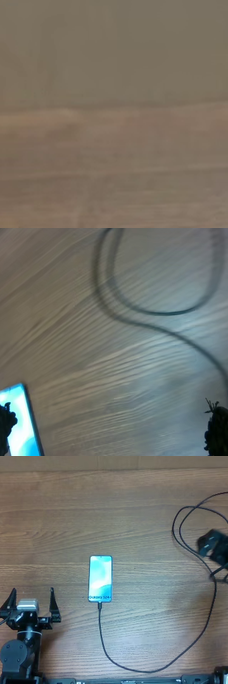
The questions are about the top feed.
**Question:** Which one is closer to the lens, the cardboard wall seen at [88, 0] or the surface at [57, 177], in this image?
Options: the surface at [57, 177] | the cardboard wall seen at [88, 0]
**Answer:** the surface at [57, 177]

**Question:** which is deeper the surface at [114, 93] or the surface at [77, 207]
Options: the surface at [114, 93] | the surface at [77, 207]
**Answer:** the surface at [114, 93]

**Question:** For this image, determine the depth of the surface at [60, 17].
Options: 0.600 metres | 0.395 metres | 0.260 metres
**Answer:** 0.600 metres

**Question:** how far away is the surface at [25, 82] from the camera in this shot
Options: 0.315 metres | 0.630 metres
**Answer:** 0.630 metres

